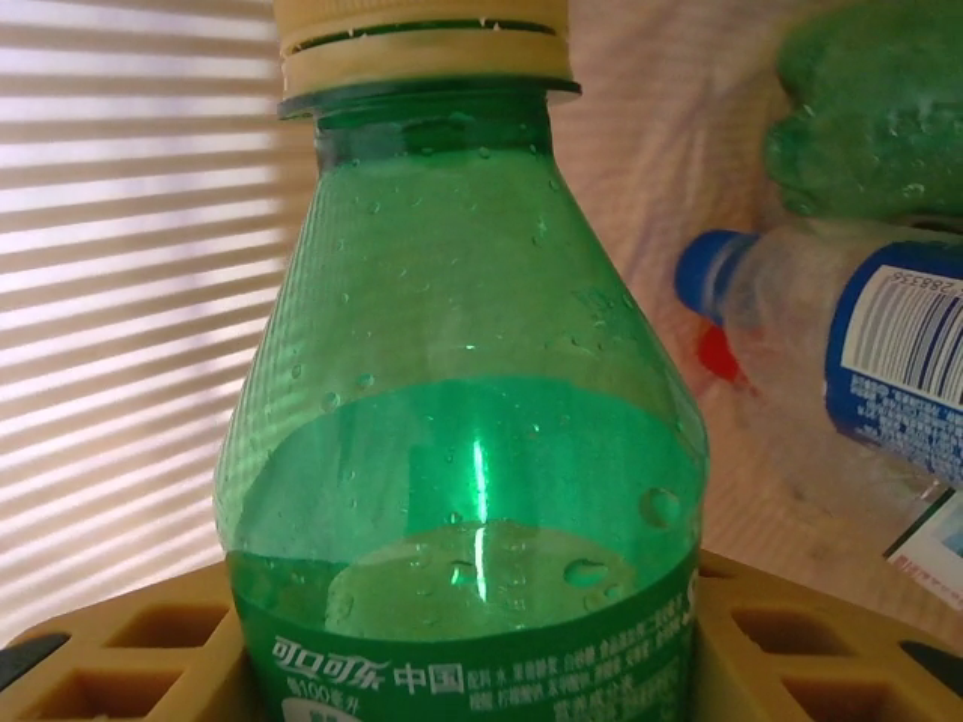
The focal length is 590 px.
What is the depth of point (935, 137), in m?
0.143
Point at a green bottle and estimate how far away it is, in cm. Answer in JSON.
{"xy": [462, 462], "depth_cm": 5.2}
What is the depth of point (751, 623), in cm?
7.1
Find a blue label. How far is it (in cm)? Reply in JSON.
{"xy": [894, 357], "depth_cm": 12.4}
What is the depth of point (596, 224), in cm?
16.8
